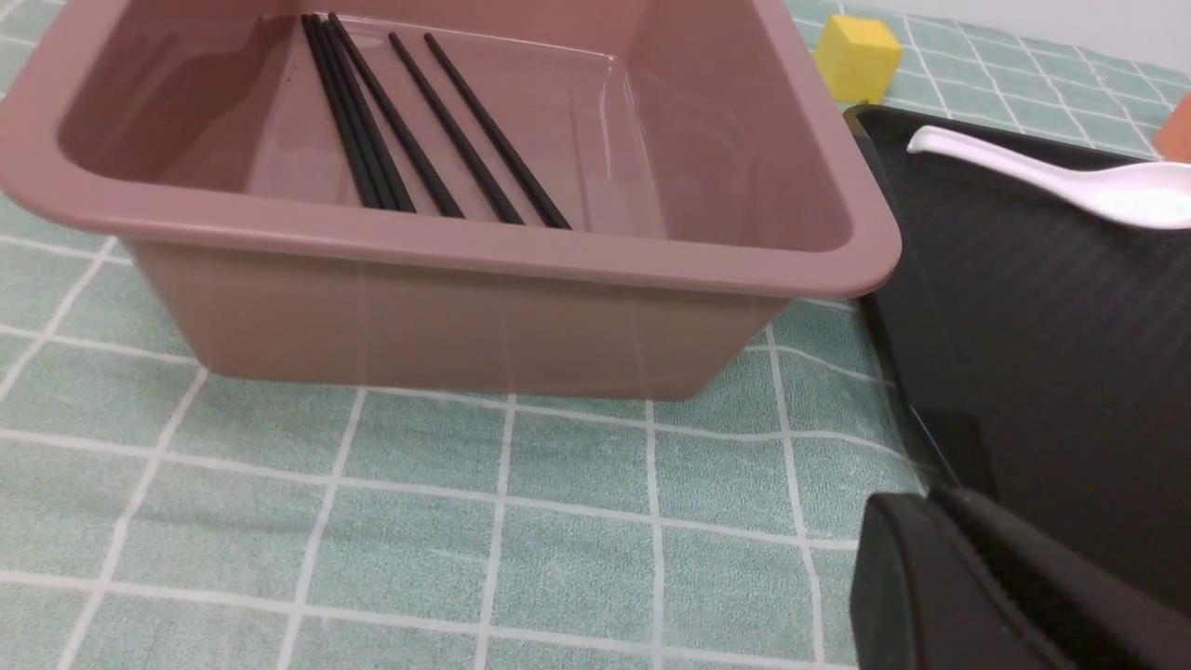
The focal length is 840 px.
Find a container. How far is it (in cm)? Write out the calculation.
Location: (465, 246)
Opposite edges: (12, 200), (884, 200)
Size in the image = 884 - 12 = 872 px
Actual size ≈ 21.6 cm
Depth = focal length × actual size / size in the image = 840 × 21.6 / 872 = 20.8 cm
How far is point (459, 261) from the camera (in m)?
0.19
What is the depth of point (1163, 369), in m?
0.36
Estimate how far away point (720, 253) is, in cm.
20.8
